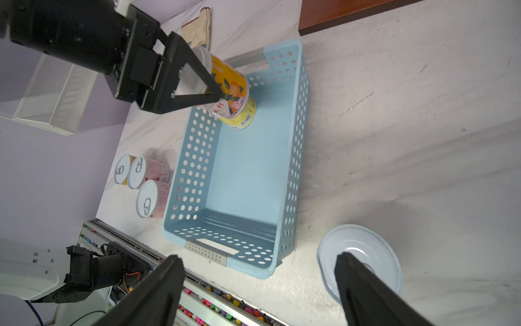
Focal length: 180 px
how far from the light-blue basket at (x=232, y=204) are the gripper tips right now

The light-blue basket at (x=232, y=204) sits 255 mm from the gripper's fingertips.

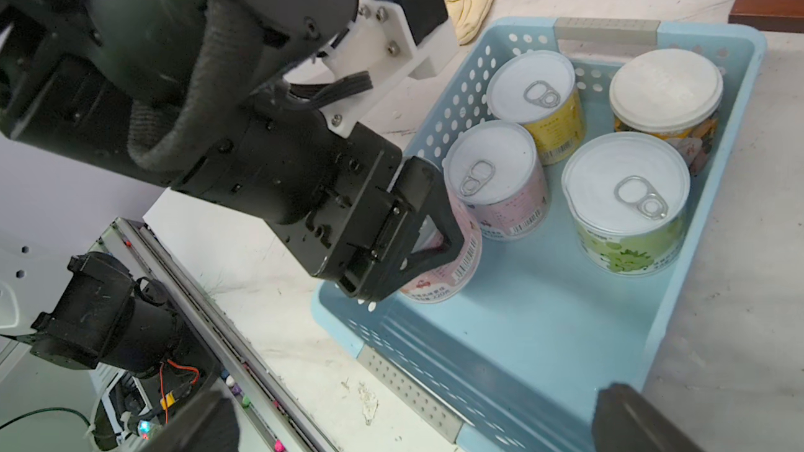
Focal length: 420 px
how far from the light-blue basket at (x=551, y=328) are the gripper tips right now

The light-blue basket at (x=551, y=328) sits 239 mm from the gripper's fingertips.

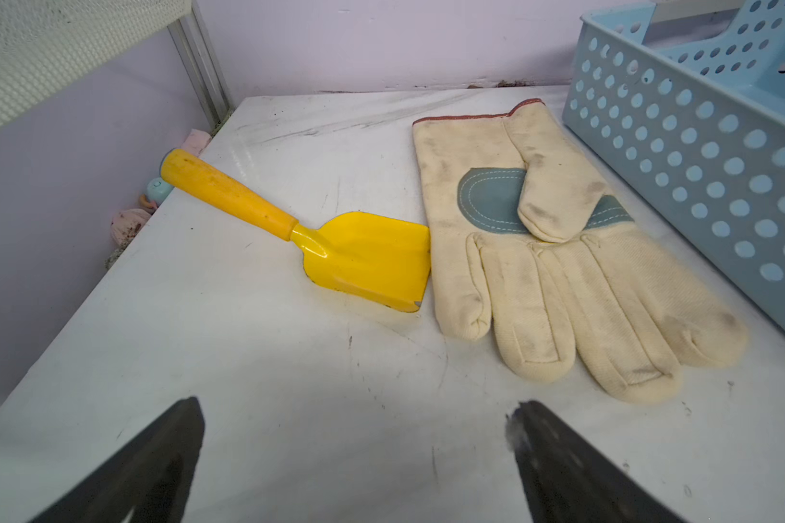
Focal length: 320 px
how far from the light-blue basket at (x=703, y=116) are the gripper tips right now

The light-blue basket at (x=703, y=116) sits 245 mm from the gripper's fingertips.

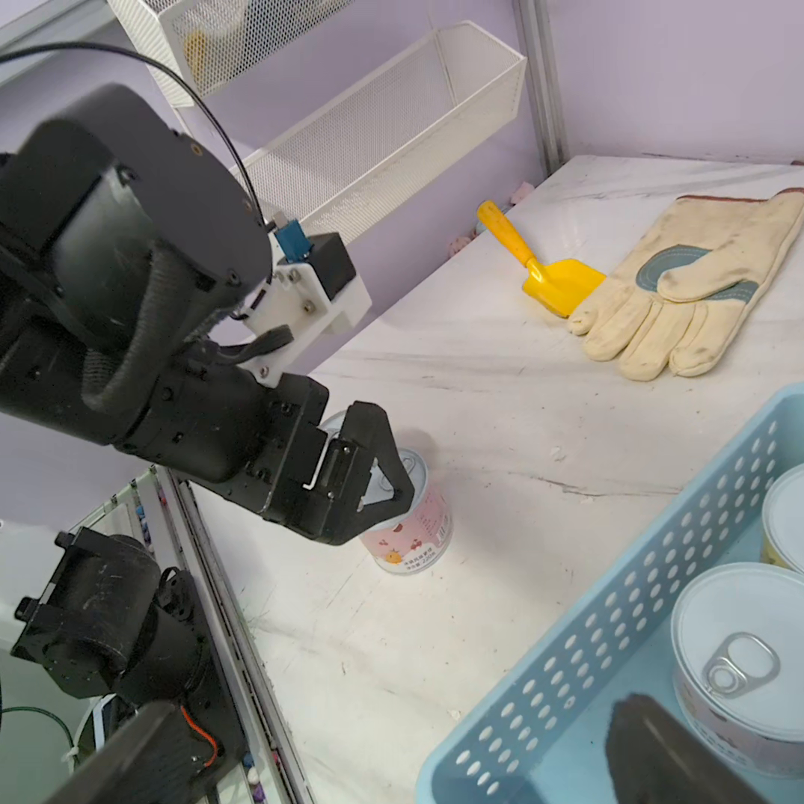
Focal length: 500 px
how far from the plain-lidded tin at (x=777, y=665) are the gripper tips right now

The plain-lidded tin at (x=777, y=665) sits 216 mm from the gripper's fingertips.

